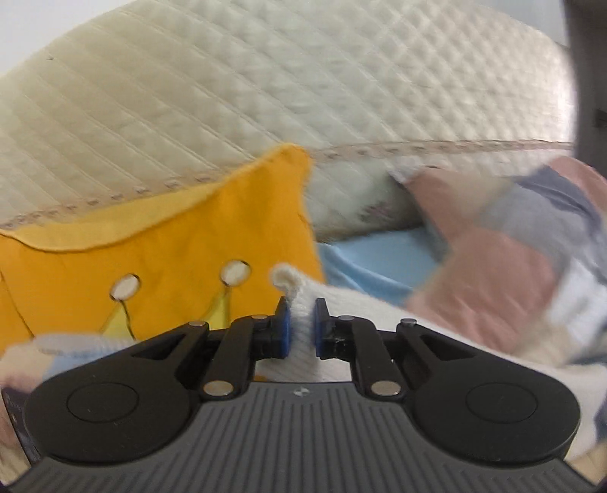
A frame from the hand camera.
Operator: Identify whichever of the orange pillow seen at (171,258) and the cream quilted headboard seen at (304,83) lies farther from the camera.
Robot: The cream quilted headboard is further.
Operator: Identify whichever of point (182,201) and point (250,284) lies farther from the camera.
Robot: Point (182,201) is further.
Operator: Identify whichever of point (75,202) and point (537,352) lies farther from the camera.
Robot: Point (75,202) is further.
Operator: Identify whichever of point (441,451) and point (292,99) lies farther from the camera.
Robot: Point (292,99) is further.
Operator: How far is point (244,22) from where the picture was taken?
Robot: About 32.9 centimetres from the camera.
